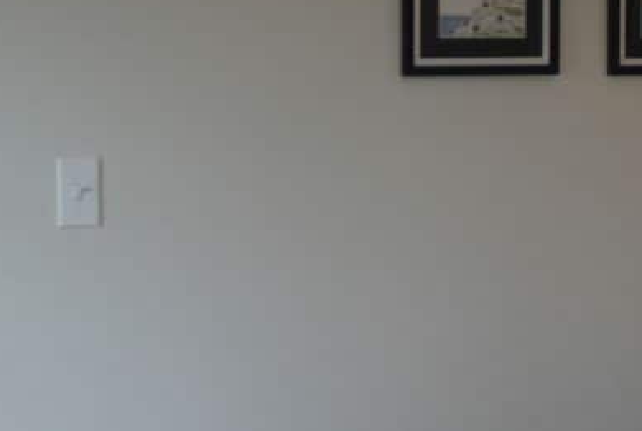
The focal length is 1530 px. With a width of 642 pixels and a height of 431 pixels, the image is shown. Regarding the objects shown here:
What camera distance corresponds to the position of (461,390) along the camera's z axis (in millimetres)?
2943

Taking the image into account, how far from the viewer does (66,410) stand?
105 inches

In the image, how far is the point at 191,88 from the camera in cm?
271

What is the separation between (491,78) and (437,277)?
39cm

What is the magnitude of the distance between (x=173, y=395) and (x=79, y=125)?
0.51m

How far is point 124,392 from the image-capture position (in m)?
2.70

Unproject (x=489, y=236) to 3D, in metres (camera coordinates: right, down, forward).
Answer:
(0.32, 0.04, 2.94)

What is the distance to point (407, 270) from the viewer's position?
9.47 ft

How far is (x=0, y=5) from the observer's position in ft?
8.43

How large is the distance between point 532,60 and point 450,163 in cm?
26

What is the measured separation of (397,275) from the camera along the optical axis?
288 centimetres

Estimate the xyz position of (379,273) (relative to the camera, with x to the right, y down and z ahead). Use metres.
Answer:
(0.11, 0.11, 2.87)

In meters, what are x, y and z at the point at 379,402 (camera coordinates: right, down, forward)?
(0.11, 0.35, 2.88)

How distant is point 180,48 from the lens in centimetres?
270

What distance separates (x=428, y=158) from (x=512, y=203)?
0.20m

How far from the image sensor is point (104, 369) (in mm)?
2684

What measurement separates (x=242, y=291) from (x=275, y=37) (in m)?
0.46

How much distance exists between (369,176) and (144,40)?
19.5 inches
